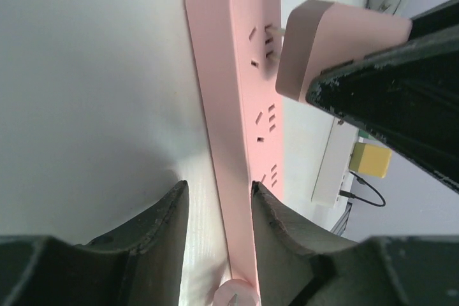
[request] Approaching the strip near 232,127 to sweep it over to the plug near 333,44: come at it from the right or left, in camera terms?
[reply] left
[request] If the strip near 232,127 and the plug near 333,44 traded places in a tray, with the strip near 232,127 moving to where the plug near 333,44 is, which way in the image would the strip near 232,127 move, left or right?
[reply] right
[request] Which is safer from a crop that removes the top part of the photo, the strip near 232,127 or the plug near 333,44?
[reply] the strip
